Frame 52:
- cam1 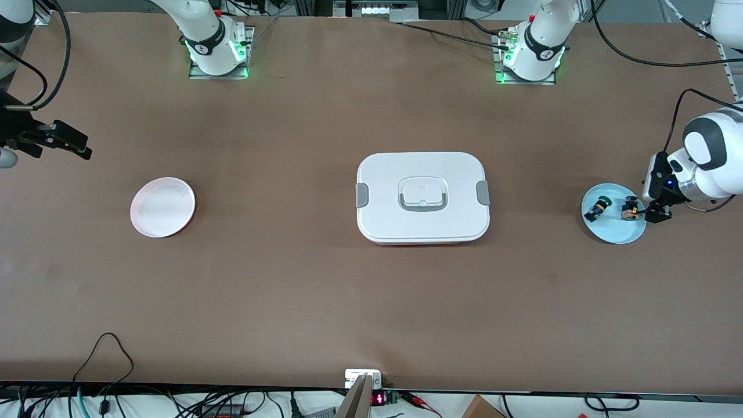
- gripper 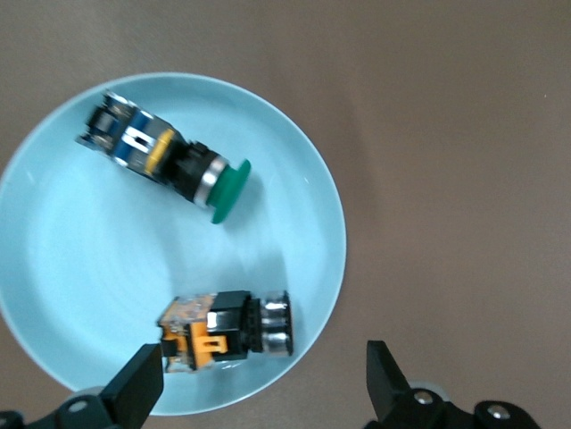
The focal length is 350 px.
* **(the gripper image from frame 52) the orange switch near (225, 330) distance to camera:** 0.169 metres
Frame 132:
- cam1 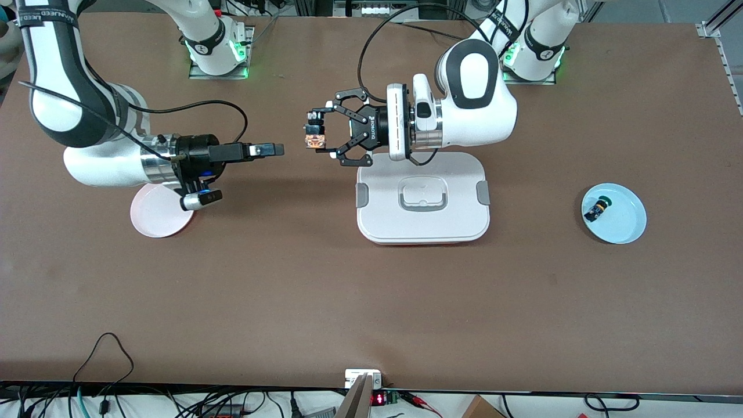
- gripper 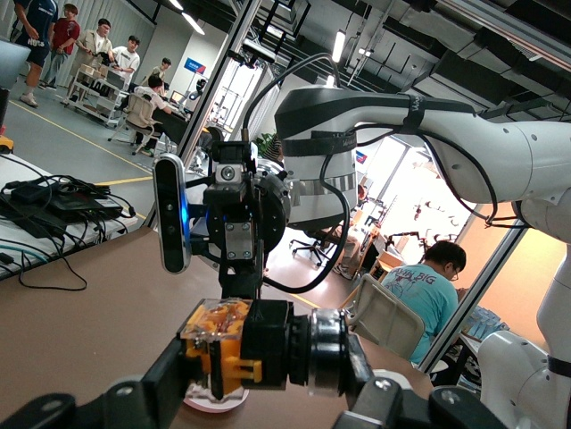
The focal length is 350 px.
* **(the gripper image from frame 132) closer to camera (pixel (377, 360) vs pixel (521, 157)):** pixel (521, 157)
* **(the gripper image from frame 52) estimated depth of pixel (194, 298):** 0.193 metres
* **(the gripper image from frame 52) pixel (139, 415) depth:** 0.128 metres
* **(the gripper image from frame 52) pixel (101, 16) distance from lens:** 0.193 metres
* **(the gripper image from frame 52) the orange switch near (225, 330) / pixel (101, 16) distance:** 0.185 metres
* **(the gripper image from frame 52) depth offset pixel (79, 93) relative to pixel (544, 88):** -0.037 metres
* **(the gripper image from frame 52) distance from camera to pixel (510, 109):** 0.227 metres
